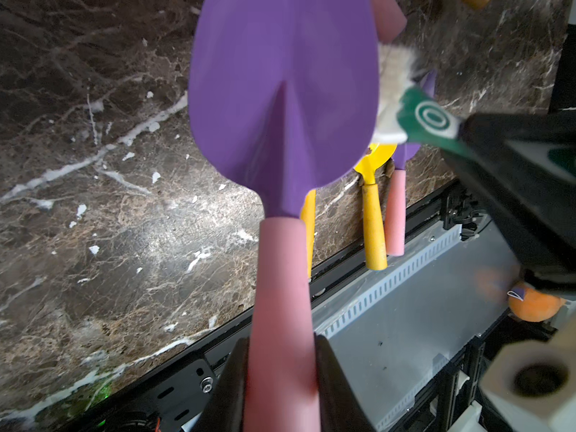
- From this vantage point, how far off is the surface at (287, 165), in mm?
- I'd estimate 90 millimeters.
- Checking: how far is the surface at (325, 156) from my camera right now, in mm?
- Somewhere near 95 millimeters.
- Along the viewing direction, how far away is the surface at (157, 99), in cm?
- I'd estimate 17.2 centimeters.
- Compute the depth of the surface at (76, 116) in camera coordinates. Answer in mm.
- Somewhere near 152 millimeters.
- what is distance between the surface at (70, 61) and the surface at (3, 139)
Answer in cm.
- It's about 6.0 centimeters.
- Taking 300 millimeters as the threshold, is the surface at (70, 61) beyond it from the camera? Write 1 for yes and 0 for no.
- 0
